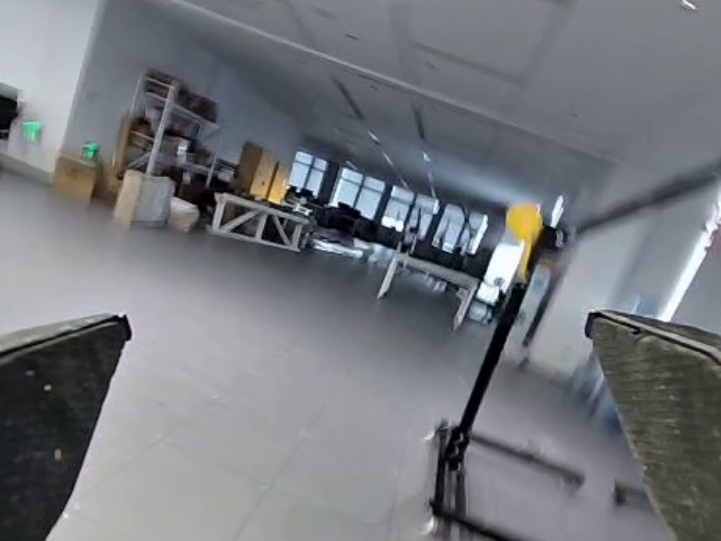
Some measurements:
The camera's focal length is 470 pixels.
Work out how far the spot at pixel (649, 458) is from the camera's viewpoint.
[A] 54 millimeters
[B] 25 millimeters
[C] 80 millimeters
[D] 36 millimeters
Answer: C
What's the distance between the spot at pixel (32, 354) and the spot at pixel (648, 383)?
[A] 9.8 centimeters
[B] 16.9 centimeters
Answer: A
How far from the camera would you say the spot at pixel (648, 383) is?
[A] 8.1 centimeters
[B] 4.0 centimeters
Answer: A
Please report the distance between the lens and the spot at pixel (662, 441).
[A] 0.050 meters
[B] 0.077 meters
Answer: B
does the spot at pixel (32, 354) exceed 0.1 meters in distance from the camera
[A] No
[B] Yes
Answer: A
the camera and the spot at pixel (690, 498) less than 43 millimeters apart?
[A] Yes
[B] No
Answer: B
